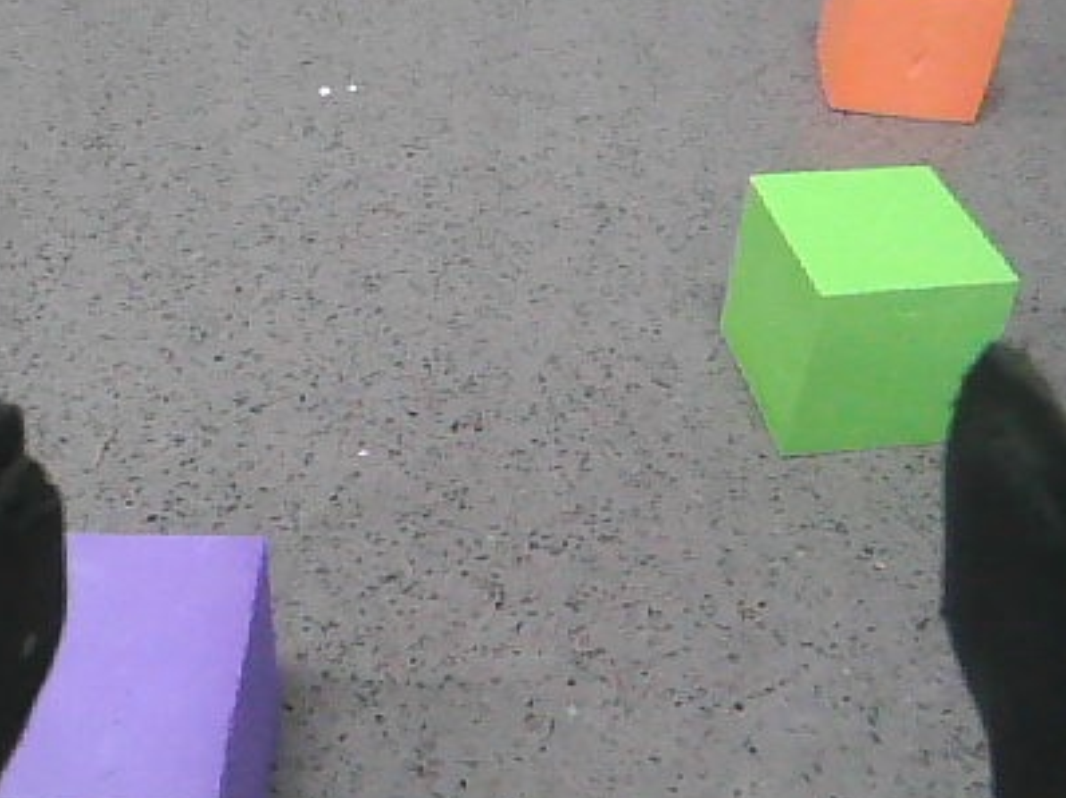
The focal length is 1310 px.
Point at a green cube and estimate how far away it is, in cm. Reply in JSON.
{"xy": [869, 290], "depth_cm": 35.9}
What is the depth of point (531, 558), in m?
0.354
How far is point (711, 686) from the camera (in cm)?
32.6
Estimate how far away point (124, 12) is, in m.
0.591
